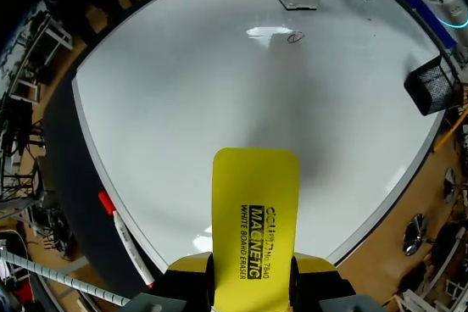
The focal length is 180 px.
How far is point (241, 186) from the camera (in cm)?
9.1
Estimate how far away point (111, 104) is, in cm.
19.6
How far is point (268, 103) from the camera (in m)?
0.196
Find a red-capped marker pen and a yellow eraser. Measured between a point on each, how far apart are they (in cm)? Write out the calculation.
Red-capped marker pen: pixel (107, 203), depth ≈ 19.4 cm
Yellow eraser: pixel (253, 180), depth ≈ 9.2 cm
Gap in the image plane ≈ 21.3 cm
Depth gap = 19.4 - 9.2 = 10.2 cm
Distance = √(gap in the image plane² + depth gap²) = √(21.3² + 10.2²) = 23.6 cm
